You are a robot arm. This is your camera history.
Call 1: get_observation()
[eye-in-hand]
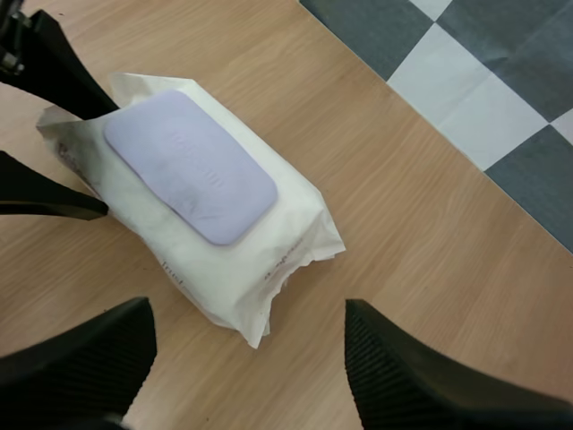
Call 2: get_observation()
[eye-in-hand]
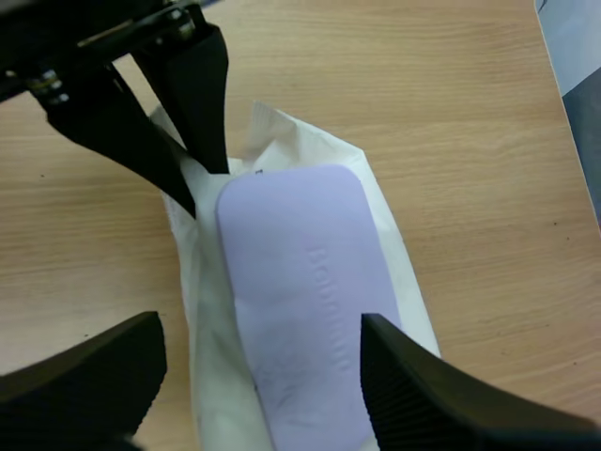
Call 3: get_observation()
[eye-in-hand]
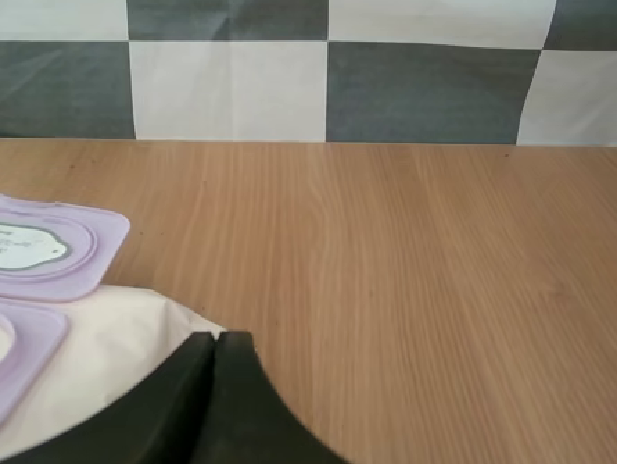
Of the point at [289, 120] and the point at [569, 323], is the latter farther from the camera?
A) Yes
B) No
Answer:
B)
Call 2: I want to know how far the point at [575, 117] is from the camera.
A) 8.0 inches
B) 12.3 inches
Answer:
B)
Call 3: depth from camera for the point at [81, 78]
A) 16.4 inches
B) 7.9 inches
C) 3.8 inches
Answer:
A)
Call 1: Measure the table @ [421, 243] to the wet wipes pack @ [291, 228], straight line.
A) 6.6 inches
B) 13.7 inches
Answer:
A)
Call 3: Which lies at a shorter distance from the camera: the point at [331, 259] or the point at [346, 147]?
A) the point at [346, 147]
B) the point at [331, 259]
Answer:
B)
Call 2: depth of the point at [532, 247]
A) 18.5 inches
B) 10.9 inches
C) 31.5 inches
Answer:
B)
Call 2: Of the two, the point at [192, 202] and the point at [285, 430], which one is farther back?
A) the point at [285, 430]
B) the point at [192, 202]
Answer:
B)
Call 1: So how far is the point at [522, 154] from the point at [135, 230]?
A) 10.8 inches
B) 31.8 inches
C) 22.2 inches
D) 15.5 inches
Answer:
D)
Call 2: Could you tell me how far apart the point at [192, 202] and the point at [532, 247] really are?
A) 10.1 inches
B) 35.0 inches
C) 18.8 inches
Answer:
A)
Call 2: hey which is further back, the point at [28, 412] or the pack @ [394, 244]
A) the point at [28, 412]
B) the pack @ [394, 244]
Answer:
B)
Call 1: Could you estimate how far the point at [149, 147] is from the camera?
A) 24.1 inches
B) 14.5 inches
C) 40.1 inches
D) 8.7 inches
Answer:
D)
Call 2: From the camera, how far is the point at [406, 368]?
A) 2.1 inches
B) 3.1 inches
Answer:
B)
